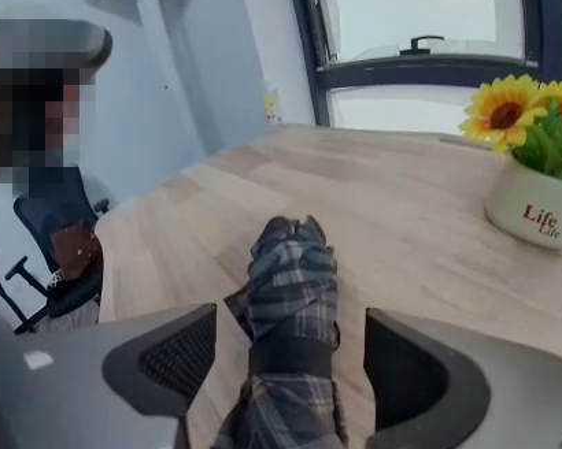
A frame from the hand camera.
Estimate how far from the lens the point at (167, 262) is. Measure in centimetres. Somewhere near 28.1 cm.
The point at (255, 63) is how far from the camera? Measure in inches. Somewhere near 26.6 in.
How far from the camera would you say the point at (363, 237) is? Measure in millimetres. It's about 226 mm away.
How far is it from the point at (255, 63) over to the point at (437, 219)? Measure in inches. I'd say 32.9 in.
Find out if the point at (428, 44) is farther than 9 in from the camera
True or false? true
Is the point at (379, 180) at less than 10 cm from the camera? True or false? false
